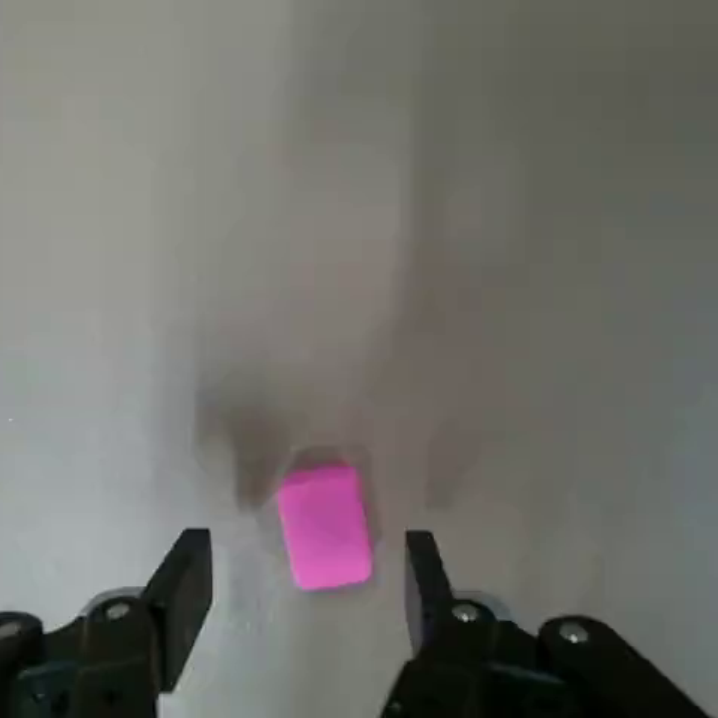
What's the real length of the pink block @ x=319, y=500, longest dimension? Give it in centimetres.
3.5 centimetres
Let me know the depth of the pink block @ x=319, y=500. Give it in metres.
0.166 metres
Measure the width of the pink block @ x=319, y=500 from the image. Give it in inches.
0.9 inches
